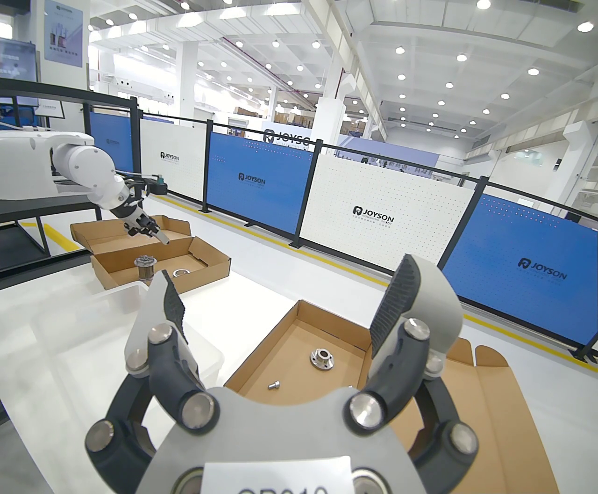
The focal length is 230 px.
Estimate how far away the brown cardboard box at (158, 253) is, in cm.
69.3
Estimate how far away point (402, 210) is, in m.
1.355
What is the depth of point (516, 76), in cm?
288.1
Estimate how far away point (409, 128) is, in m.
5.518
